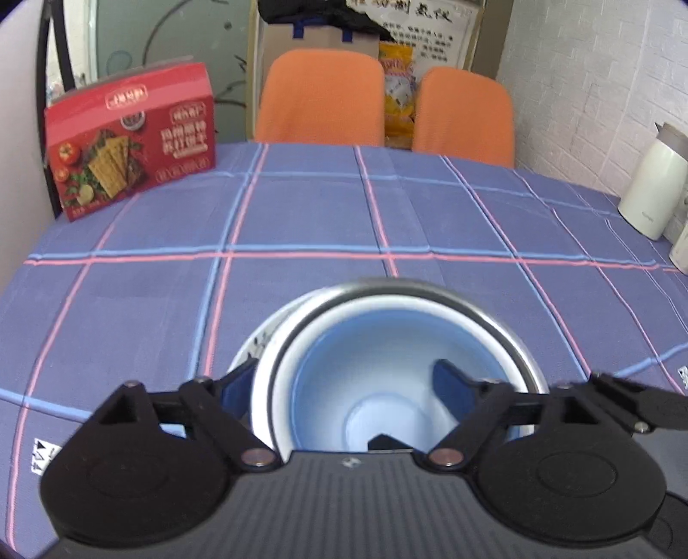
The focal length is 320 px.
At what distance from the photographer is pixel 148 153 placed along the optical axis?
31.6cm

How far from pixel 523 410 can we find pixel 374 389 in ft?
0.27

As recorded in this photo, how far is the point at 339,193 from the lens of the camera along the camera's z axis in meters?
0.37

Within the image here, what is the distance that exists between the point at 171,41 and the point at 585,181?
5.572 ft

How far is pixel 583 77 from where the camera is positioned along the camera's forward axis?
658 mm

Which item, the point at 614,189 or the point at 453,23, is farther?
the point at 453,23

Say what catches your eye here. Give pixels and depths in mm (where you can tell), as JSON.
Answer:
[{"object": "cream thermos jug", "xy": [652, 189]}, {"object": "white plate", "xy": [262, 344]}, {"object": "red cracker box", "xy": [129, 138], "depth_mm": 285}, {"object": "steel bowl", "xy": [401, 351], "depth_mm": 151}, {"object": "blue tablecloth", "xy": [323, 215], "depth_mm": 335}]

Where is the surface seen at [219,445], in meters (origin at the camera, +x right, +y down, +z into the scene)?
(-0.031, 0.036, 0.062)

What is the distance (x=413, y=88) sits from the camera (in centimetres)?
113.1

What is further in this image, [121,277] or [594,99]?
[594,99]

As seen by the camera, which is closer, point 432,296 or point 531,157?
point 432,296

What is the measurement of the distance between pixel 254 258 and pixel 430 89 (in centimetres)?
85.2

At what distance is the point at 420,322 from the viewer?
0.15 metres

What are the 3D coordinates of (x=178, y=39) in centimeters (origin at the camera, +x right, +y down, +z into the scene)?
(-77.1, -107.3, 91.7)

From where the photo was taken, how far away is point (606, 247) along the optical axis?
39.2 centimetres

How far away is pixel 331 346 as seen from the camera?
13.8cm

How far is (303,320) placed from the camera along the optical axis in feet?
0.45

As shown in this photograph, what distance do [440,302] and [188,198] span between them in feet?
1.06
